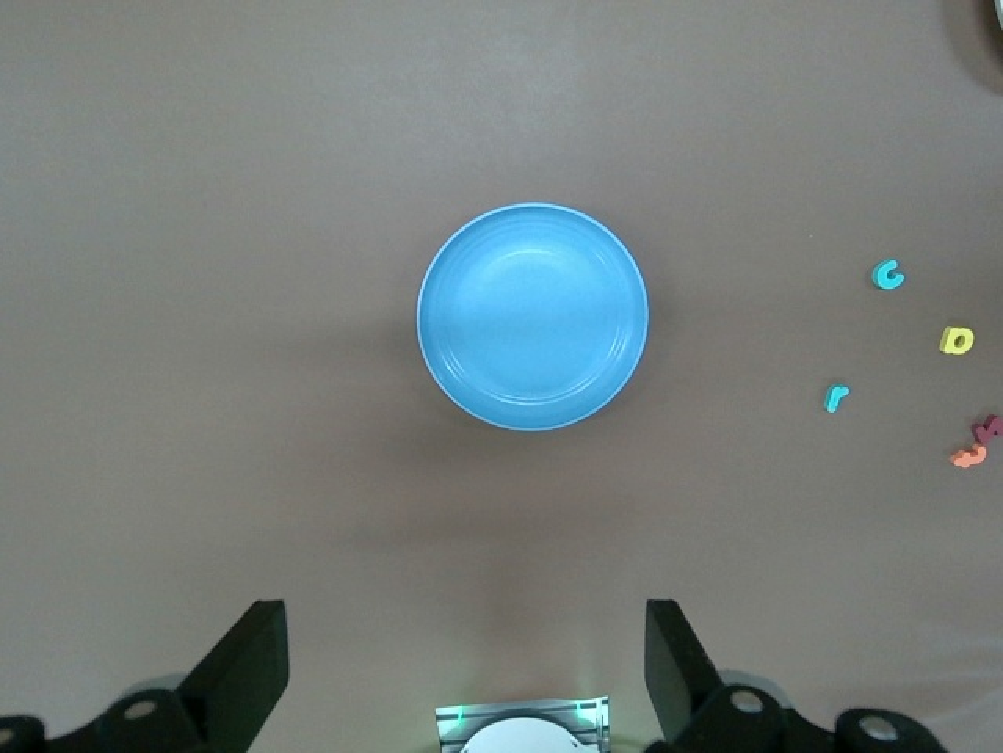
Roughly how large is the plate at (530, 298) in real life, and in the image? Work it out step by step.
Physical size ≈ 19.7 cm
Edges: (417, 317), (648, 317)
Size in pixels = 648 - 417 = 231 px
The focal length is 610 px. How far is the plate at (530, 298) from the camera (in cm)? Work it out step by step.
Distance from the camera = focal length × physical size / size in pixels = 610 × 19.7 / 231 = 52.0 cm
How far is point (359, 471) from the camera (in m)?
0.584
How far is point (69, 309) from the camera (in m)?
0.531
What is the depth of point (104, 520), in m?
0.595
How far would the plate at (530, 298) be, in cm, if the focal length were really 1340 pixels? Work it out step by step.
Distance from the camera = focal length × physical size / size in pixels = 1340 × 19.7 / 231 = 114.3 cm
